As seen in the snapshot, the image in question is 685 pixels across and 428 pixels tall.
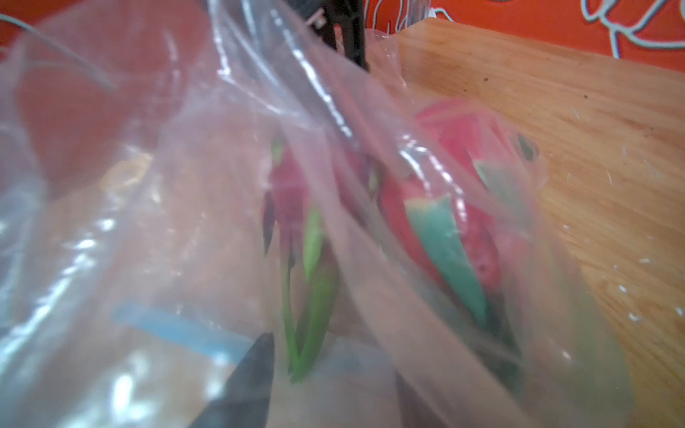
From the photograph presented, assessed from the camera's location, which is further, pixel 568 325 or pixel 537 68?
pixel 537 68

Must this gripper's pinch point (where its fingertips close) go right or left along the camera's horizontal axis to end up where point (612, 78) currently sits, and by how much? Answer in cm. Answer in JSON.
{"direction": "right", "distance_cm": 35.6}

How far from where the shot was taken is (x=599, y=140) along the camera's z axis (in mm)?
246

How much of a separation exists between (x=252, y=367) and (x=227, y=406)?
0.043 ft

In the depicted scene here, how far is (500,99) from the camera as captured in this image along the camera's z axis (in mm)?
307

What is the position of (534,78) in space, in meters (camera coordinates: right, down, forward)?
(0.274, -0.167, 0.327)

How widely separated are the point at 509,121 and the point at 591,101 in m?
0.106

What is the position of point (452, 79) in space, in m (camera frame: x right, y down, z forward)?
(0.171, -0.177, 0.351)

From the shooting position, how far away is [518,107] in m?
0.295

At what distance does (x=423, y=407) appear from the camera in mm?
79

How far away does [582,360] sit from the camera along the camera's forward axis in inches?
5.63

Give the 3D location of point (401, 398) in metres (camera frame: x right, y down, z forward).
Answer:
(0.040, 0.107, 0.145)

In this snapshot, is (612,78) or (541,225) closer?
(541,225)

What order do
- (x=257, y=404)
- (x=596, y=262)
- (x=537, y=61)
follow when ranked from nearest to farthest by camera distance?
(x=257, y=404), (x=596, y=262), (x=537, y=61)

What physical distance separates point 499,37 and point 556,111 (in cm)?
21.5

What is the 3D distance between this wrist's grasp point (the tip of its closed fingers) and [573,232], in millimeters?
216

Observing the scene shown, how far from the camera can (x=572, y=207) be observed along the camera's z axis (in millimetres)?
205

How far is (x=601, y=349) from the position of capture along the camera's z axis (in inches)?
5.73

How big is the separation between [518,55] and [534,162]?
0.237 metres

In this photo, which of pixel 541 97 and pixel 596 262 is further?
pixel 541 97

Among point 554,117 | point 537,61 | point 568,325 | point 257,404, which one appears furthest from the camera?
point 537,61

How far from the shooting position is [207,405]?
0.159 m

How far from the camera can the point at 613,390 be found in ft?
0.441

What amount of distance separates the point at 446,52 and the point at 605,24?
0.212 metres

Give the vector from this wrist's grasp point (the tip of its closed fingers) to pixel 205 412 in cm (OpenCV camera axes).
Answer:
(-8.5, 7.3, 6.0)

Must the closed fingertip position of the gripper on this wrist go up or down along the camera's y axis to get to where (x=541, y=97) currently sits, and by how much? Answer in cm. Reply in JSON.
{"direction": "up", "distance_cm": 18.2}
